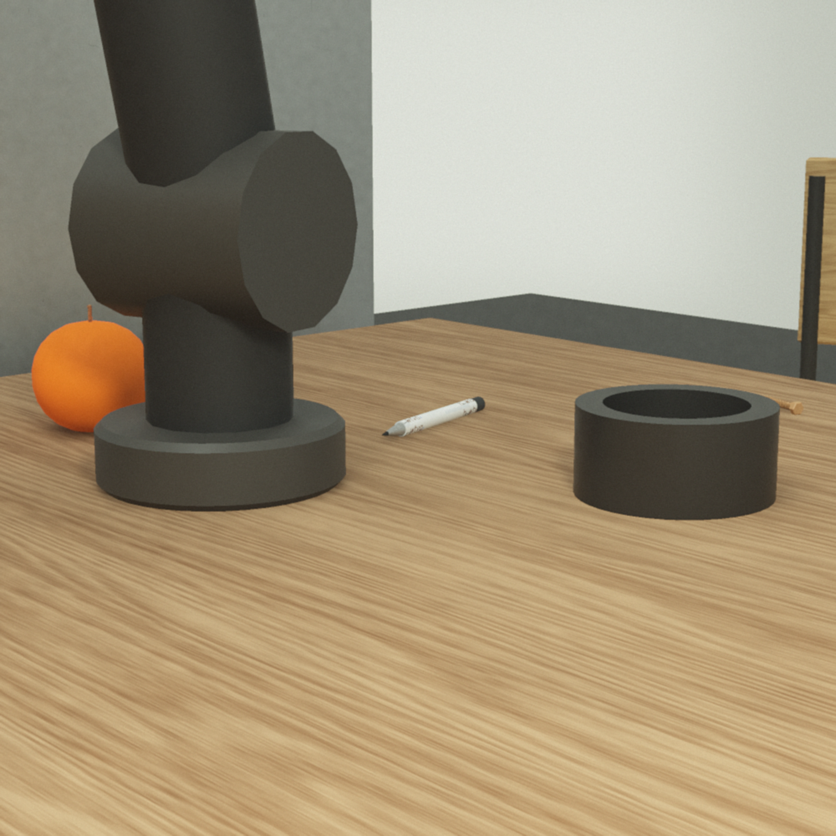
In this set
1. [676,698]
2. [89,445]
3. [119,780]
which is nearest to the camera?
[119,780]

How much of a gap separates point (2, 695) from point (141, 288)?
0.995 feet

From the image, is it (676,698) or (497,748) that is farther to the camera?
(676,698)

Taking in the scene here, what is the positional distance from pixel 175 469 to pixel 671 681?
316 millimetres

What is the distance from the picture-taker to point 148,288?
84.3 centimetres

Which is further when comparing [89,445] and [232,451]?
[89,445]

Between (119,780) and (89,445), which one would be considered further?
(89,445)

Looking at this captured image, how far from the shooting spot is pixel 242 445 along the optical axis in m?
0.826

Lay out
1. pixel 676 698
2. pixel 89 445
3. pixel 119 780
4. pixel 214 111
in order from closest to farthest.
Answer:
1. pixel 119 780
2. pixel 676 698
3. pixel 214 111
4. pixel 89 445

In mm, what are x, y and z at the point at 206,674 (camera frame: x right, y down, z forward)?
(-78, 94, 611)

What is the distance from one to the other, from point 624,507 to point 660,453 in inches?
1.37

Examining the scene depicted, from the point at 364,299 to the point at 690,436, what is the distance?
0.754 m

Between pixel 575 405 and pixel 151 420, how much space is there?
0.221m

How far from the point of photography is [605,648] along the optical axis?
637 mm

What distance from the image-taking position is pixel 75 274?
52.04 inches

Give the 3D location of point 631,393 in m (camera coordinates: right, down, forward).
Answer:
(0.114, -0.013, 0.887)

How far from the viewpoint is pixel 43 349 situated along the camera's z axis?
991mm

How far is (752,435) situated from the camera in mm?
816

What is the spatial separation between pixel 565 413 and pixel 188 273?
0.328 m

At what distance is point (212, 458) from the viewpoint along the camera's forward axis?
82.3cm

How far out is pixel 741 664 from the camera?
2.033ft

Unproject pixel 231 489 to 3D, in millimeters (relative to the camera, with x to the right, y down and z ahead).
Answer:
(-93, 36, 827)

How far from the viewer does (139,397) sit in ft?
3.273
